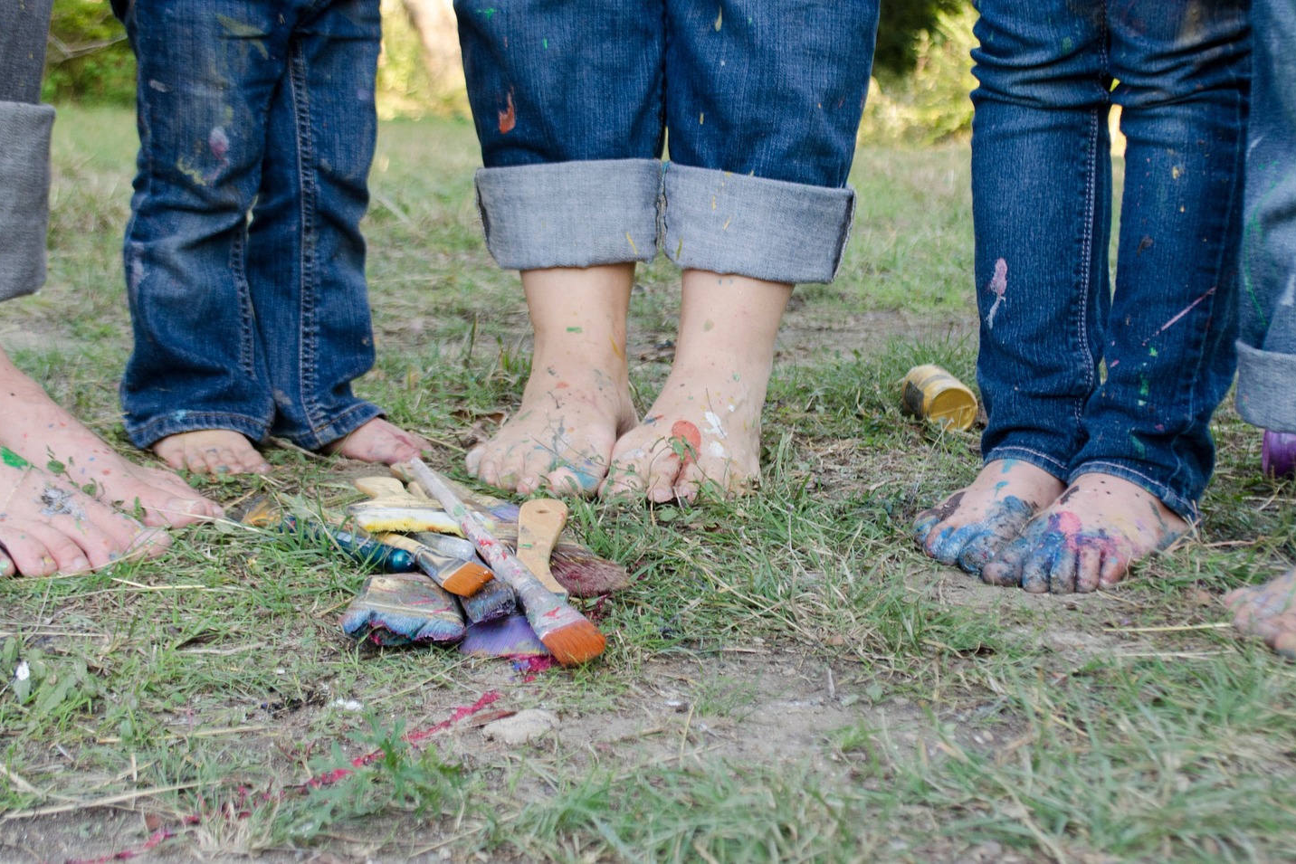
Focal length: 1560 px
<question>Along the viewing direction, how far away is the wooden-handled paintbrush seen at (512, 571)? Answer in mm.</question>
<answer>758 millimeters.</answer>
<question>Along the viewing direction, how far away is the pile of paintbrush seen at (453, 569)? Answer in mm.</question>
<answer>755 millimeters.</answer>
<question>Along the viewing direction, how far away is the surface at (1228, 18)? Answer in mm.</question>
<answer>792 millimeters.</answer>
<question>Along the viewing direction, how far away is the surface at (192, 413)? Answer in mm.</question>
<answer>996 millimeters.</answer>
